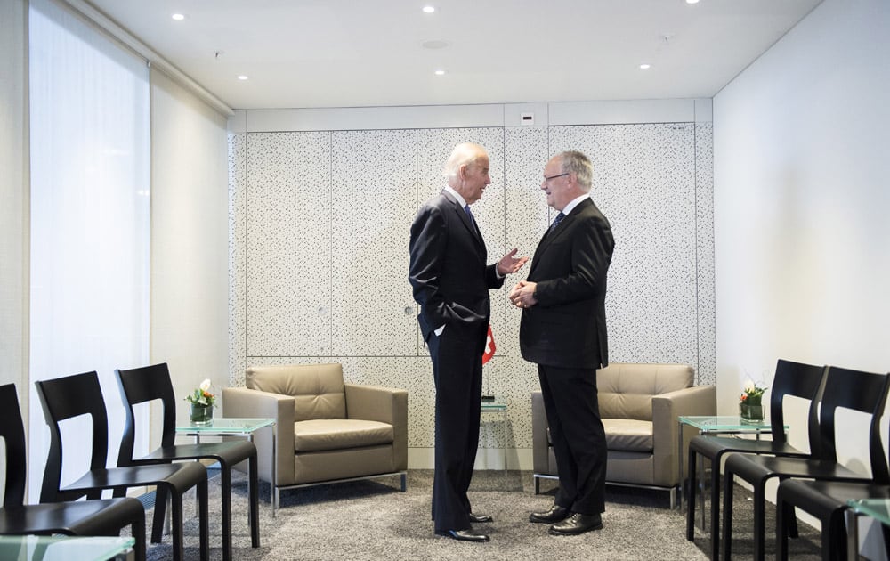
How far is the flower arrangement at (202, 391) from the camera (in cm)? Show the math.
Endpoints: (185, 398), (215, 398)
Actual size ≈ 15.6 cm
Apparent size = 215 - 185 = 30 px
Focal length ≈ 740 px
Depth = focal length · actual size / apparent size = 740 · 15.6 / 30 = 384.8 cm
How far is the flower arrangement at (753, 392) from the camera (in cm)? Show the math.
Endpoints: (752, 380), (742, 404)
Actual size ≈ 13.7 cm
Apparent size = √((752 - 742)² + (404 - 380)²) = 26 px
Depth = focal length · actual size / apparent size = 740 · 13.7 / 26 = 389.9 cm
